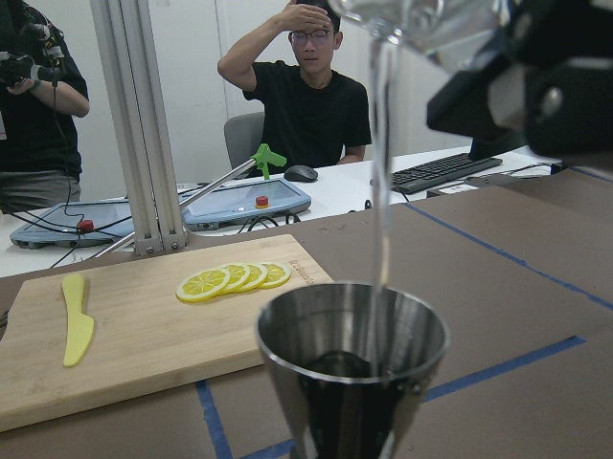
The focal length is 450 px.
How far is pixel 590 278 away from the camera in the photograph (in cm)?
50.0

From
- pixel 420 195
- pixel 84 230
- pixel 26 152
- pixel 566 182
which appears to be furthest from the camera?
pixel 26 152

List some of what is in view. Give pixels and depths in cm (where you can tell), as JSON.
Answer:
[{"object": "black T-shirt", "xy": [307, 96], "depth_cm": 170.4}, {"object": "glass cup", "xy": [430, 25]}, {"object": "jigger", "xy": [351, 373]}]

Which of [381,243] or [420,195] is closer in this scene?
[381,243]

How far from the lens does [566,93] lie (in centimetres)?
7.3

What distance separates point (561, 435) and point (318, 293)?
0.267 metres

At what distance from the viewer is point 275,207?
39.70 inches

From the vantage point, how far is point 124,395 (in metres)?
0.349

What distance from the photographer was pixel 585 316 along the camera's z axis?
0.432m

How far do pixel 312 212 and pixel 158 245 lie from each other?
1.646 feet

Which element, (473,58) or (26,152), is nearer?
(473,58)

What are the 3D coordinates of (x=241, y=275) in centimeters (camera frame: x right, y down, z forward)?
(-7.0, 4.7, 48.1)

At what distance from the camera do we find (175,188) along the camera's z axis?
0.586 metres

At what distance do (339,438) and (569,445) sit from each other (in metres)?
0.268

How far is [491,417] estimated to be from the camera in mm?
321

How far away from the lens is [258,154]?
1.221 m

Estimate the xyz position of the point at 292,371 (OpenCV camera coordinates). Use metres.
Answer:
(-0.003, 0.031, 0.100)

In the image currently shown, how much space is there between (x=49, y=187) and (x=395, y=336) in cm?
150.3
